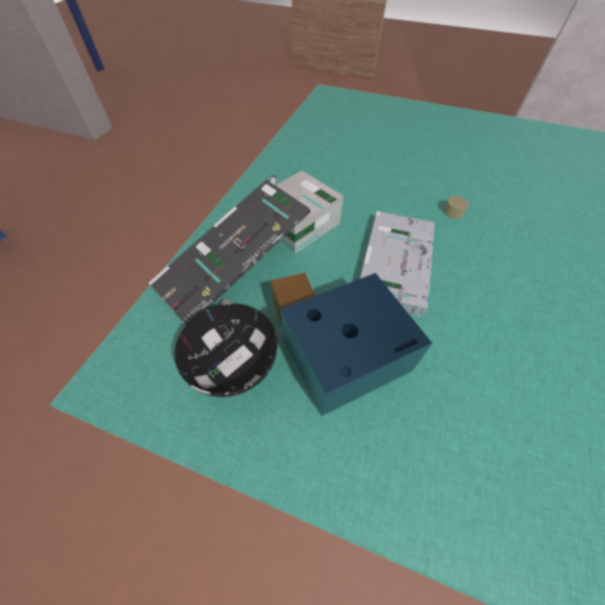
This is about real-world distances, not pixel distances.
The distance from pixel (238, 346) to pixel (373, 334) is 168 millimeters.
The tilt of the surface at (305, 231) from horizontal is 90 degrees.
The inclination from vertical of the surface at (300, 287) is 90 degrees.
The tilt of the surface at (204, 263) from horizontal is 16 degrees.
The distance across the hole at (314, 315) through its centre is 17 millimeters.
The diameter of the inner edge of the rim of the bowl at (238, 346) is 110 millimeters.
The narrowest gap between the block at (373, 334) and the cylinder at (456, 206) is 253 millimeters.
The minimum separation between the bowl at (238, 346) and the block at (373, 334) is 12 millimeters.
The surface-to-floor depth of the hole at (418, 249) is 10 millimeters.
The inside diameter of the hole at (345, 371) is 11 millimeters.
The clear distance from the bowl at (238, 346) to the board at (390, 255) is 133 millimeters.
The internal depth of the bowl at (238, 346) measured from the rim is 43 millimeters.
